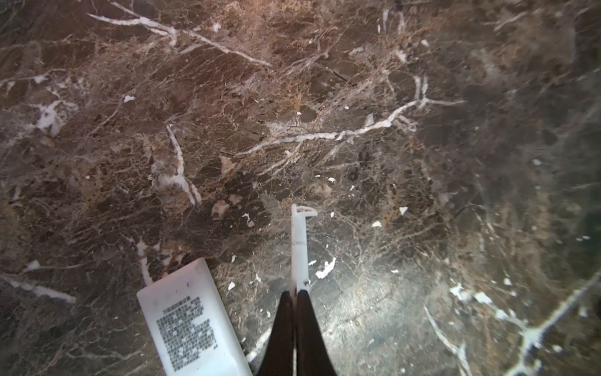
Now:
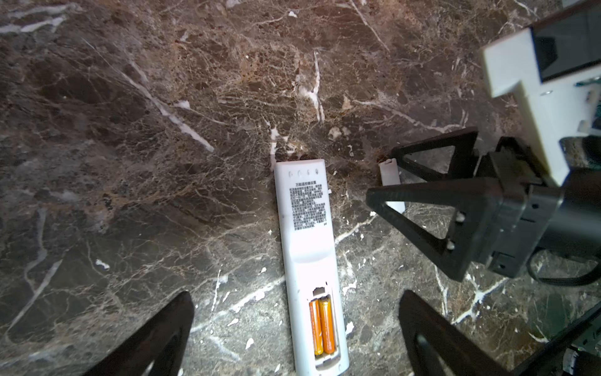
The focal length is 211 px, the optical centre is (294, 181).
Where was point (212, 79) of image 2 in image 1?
[56, 222]
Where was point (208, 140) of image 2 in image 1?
[68, 292]
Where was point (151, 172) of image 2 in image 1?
[17, 353]
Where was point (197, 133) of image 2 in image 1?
[53, 290]
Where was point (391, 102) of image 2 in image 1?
[292, 128]
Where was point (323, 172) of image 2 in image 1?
[200, 277]
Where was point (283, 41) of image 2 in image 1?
[126, 135]
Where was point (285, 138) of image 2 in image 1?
[157, 246]
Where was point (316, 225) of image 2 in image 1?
[202, 353]
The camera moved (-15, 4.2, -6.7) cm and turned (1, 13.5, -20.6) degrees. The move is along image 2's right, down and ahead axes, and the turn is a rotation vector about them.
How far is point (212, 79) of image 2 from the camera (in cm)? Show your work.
Same point in image 1: (56, 222)
Lens distortion: small, but non-square pixels can throw off triangulation
Depth ≈ 18.6 cm
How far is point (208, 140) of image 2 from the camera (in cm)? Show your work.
Same point in image 1: (68, 292)
Lens distortion: small, but non-square pixels can throw off triangulation
Depth ≈ 18.1 cm
